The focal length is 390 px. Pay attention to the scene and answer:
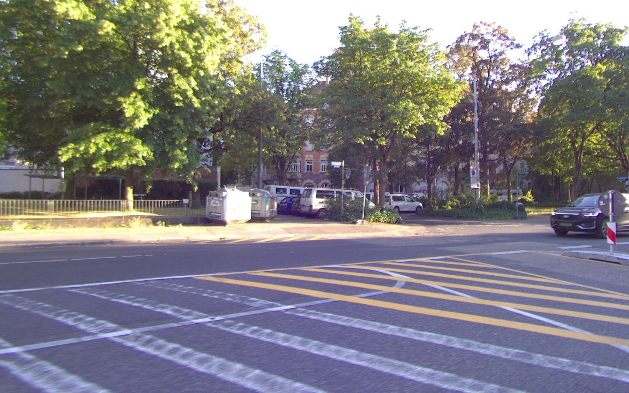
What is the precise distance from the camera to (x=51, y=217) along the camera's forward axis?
1565 centimetres

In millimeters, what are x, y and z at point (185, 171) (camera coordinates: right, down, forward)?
(-6077, -1150, 18454)

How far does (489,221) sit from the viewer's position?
2159 cm

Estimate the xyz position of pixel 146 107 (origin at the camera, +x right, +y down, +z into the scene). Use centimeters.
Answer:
(-744, -382, 1745)

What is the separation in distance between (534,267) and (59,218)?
54.3ft

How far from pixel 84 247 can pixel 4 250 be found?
1.84 meters

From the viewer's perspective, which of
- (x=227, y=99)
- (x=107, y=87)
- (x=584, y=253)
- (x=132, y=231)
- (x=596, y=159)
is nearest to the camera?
(x=584, y=253)

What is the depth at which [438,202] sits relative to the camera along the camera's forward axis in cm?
3155

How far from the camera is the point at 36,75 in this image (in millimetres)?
19569

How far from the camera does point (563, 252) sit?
9.59 meters

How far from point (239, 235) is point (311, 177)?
50091 mm

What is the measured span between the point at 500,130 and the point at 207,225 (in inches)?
841

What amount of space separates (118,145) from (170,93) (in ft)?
10.2

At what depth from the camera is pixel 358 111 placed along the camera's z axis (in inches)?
854

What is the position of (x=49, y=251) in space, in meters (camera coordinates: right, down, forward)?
(-6.94, 1.37, 10.45)

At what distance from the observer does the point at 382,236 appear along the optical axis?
14233 mm

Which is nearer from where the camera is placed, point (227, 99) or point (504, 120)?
point (227, 99)

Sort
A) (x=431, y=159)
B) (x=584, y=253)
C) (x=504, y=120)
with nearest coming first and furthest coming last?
1. (x=584, y=253)
2. (x=504, y=120)
3. (x=431, y=159)

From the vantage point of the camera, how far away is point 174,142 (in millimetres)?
17930

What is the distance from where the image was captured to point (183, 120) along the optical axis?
18422 mm

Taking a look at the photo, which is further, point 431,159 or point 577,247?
point 431,159

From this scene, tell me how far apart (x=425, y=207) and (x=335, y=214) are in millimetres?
12953

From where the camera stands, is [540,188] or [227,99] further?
[540,188]
